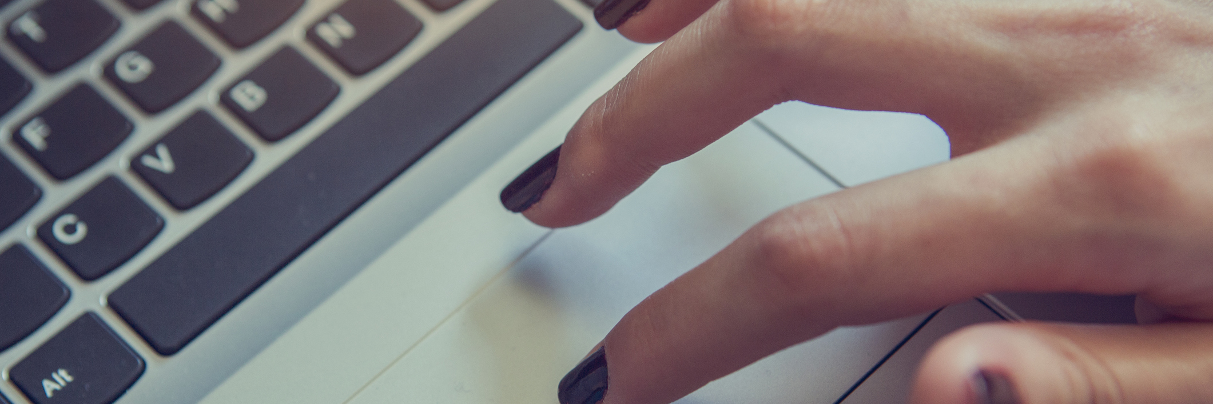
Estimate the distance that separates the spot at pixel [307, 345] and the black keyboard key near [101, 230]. Roughly 34 millimeters.
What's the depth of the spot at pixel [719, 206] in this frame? Roughly 153 millimeters.
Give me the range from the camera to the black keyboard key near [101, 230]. Roughly 144 millimeters.
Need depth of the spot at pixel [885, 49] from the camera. Roughly 140 millimeters.
